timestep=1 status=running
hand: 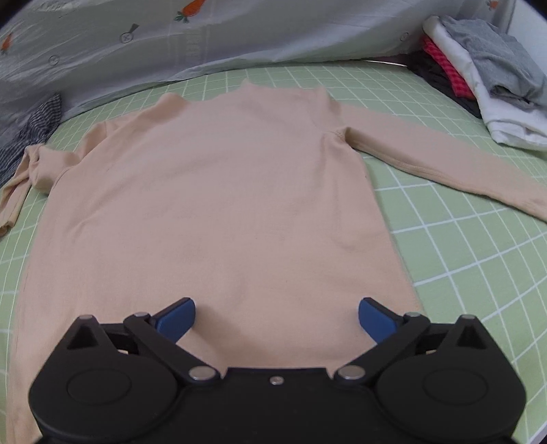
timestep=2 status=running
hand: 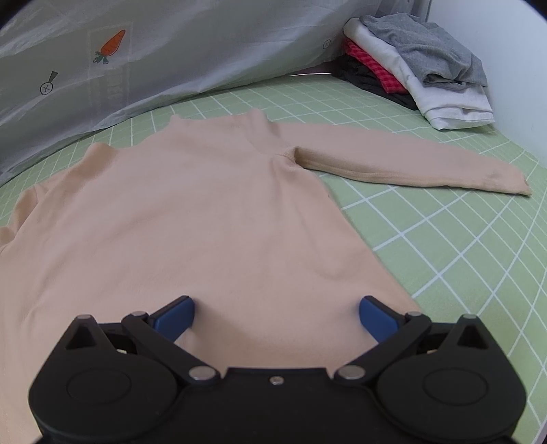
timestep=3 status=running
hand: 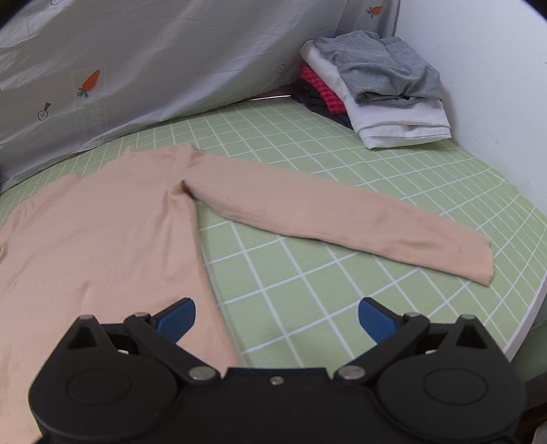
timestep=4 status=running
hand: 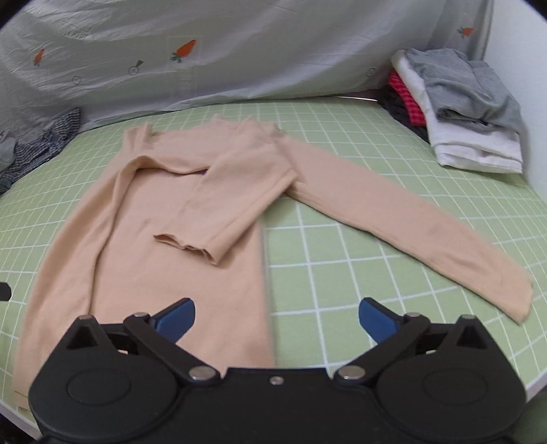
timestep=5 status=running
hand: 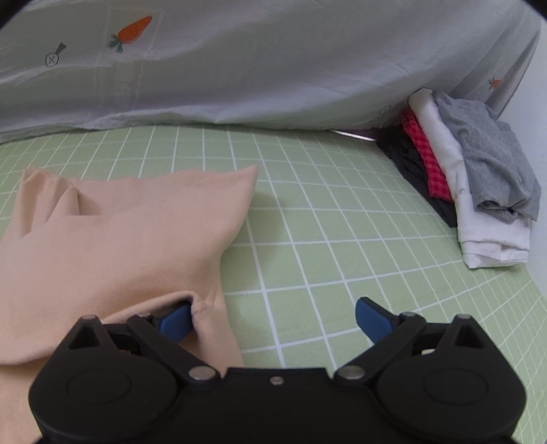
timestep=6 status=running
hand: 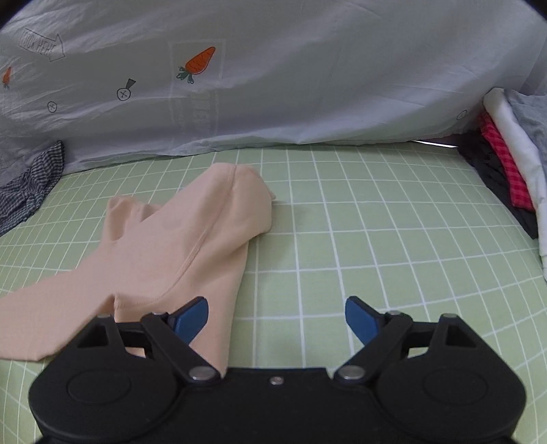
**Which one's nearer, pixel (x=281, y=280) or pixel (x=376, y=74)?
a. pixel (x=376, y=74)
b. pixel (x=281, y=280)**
b

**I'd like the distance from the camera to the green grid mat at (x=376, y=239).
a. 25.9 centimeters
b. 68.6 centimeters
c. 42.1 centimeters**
a

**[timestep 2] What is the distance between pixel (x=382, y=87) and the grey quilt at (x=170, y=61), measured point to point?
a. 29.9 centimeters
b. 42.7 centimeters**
b

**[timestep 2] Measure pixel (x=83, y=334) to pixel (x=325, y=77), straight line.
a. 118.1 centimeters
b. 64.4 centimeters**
b

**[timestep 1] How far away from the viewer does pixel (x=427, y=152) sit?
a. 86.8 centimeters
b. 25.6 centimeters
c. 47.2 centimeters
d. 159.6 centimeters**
b

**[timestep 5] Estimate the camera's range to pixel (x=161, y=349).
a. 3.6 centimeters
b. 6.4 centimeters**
b

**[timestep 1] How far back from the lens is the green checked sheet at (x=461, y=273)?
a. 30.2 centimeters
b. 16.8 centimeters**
b

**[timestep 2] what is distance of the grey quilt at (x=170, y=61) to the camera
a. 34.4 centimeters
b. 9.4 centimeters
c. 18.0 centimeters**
a

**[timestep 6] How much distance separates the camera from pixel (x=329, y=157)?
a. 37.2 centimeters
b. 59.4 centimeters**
a

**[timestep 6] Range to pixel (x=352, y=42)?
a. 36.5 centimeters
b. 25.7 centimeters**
b

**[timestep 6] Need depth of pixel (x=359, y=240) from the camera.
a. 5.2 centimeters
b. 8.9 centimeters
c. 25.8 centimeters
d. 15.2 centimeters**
c

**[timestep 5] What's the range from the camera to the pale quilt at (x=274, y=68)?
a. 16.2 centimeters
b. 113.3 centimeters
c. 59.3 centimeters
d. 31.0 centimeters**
d

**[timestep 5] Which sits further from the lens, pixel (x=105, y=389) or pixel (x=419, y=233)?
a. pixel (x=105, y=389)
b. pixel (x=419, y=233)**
b

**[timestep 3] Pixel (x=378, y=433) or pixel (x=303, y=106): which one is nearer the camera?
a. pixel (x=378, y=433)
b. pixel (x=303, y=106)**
a

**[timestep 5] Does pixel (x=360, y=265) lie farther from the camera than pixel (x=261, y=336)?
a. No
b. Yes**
b

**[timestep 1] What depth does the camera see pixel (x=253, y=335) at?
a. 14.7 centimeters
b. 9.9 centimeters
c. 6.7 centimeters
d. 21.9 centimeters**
a

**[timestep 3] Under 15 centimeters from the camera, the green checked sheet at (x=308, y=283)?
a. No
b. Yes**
a

